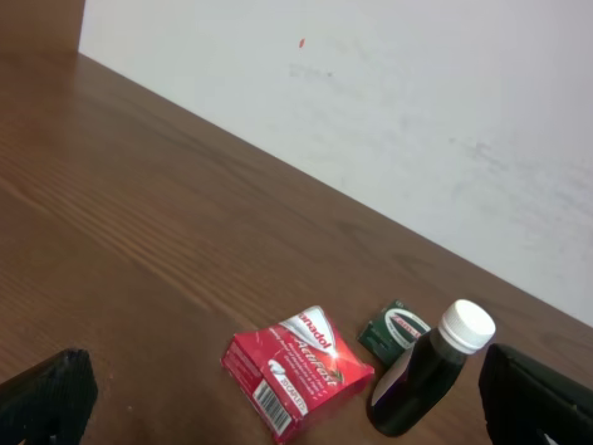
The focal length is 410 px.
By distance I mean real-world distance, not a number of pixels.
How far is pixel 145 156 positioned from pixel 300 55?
261mm

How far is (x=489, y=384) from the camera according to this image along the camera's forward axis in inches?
3.68

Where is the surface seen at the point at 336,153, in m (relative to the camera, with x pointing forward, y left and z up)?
(0.618, -0.059, 0.103)

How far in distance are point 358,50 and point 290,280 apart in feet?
1.097

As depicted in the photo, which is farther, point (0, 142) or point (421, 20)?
point (421, 20)

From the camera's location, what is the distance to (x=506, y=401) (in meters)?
0.086

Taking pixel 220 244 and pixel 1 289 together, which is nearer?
pixel 1 289

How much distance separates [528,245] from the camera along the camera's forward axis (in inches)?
22.84

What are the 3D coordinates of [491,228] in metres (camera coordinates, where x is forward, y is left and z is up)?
(0.586, -0.275, -0.008)

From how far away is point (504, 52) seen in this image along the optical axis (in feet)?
1.640

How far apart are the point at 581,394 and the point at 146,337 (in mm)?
270

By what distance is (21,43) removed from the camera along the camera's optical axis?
59.0cm

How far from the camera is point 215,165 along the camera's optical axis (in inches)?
21.58

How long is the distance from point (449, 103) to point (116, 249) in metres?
0.443

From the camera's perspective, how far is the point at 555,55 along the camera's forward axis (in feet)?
1.595

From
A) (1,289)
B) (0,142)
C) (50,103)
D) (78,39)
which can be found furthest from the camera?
(78,39)

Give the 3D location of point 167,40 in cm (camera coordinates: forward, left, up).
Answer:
(63.4, 20.4, 28.6)

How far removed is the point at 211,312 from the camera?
13.00 inches

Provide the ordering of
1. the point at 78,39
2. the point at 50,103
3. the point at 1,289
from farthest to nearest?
the point at 78,39
the point at 50,103
the point at 1,289

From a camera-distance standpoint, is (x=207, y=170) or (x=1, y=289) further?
(x=207, y=170)

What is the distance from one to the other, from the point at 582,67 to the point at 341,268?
0.363 meters

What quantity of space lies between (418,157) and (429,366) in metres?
0.368

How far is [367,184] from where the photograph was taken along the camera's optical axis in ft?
2.034
